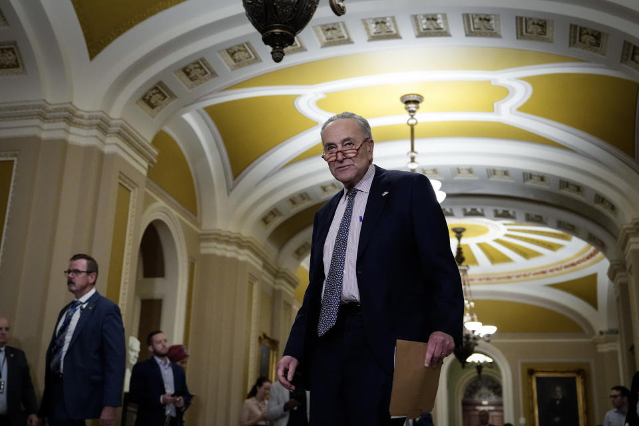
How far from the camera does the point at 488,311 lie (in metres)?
19.6

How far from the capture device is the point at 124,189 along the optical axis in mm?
6973

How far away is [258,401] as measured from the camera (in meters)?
8.33

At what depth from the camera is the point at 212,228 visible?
34.3 ft

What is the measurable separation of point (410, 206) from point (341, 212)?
0.98 feet

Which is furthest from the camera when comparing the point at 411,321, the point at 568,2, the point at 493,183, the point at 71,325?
the point at 493,183

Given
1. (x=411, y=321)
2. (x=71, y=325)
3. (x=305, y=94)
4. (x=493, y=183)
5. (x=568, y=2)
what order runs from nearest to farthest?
(x=411, y=321), (x=71, y=325), (x=568, y=2), (x=305, y=94), (x=493, y=183)

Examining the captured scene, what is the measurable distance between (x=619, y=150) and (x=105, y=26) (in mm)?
6521

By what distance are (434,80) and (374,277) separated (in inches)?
251

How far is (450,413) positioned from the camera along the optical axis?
2380cm

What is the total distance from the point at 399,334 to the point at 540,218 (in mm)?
10674

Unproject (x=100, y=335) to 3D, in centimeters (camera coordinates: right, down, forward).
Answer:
(-131, 74, 427)

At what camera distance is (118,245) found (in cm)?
679

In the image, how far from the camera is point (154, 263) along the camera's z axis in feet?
31.4

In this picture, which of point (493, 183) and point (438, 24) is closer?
point (438, 24)

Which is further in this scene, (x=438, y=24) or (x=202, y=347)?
(x=202, y=347)

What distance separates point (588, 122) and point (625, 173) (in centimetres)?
102

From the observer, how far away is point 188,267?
9.91 m

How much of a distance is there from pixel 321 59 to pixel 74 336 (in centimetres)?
435

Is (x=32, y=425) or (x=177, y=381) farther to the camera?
(x=177, y=381)

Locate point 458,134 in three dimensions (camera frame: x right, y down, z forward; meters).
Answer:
(1.97, -1.12, 10.09)

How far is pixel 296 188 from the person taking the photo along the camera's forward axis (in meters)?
10.9

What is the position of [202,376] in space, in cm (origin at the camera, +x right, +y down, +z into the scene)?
(-162, 226, 984)
